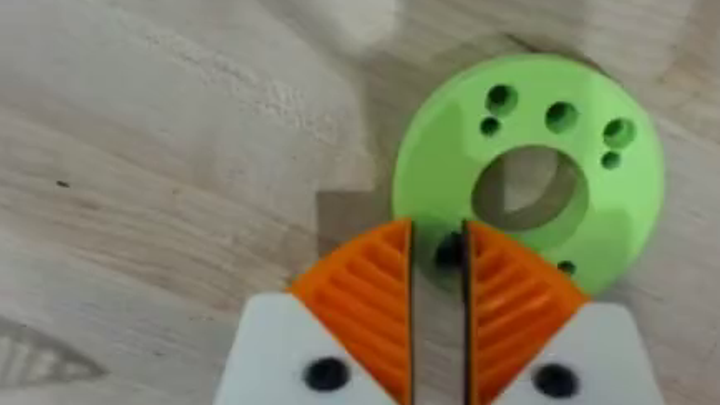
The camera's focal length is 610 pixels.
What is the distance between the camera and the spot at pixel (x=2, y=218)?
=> 229 mm
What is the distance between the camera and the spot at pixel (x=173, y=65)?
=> 205 mm
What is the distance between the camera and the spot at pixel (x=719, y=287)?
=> 219 mm
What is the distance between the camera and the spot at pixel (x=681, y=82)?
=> 193 mm
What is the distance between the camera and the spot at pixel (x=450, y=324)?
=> 232 mm
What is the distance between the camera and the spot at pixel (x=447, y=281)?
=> 205 mm
